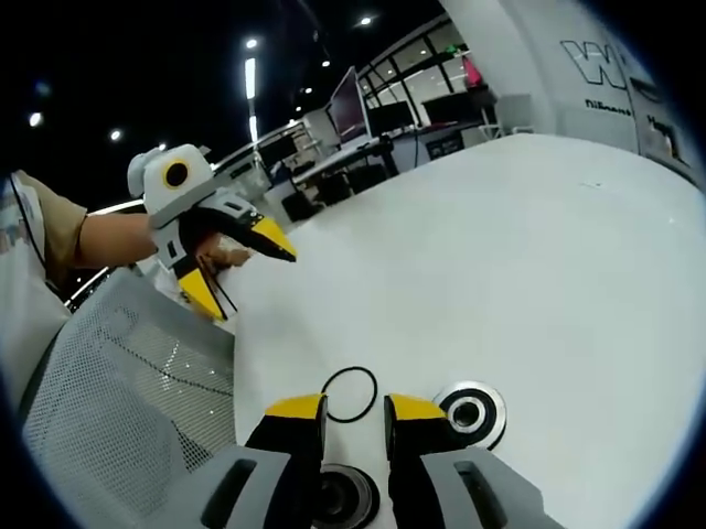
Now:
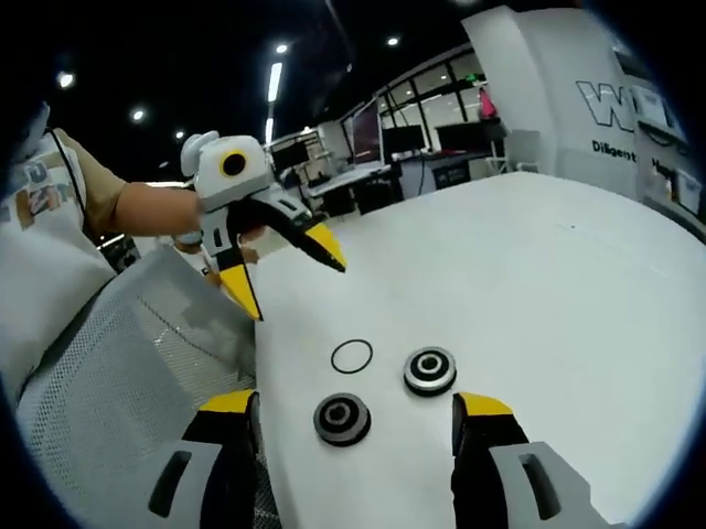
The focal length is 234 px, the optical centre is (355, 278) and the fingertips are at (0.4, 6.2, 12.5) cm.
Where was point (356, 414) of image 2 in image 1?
[356, 498]
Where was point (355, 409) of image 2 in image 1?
[353, 488]
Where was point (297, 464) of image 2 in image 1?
out of view
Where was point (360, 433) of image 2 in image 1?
[367, 516]
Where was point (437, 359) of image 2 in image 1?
[476, 404]
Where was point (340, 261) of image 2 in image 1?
[289, 251]
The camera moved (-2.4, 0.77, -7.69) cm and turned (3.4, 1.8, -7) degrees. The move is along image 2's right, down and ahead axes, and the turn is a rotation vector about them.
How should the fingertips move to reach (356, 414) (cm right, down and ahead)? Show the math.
Same point in image 1: (356, 498)
Lens distortion: too large to triangulate
Estimated depth ≈ 14.9 cm
Right of the camera ≈ 0.1 cm
Down from the camera ≈ 9.9 cm
From the fingertips = (right, down, depth) − fingertips = (0.1, 9.9, 14.9) − (0.4, 6.2, 12.5) = (-0.3, 3.7, 2.4) cm
Between the fingers? no
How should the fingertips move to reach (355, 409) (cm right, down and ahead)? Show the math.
Same point in image 1: (353, 488)
Lens distortion: too large to triangulate
Estimated depth ≈ 15.3 cm
Right of the camera ≈ 0.0 cm
Down from the camera ≈ 9.6 cm
From the fingertips = (right, down, depth) − fingertips = (0.0, 9.6, 15.3) − (0.4, 6.2, 12.5) = (-0.4, 3.4, 2.8) cm
Between the fingers? no
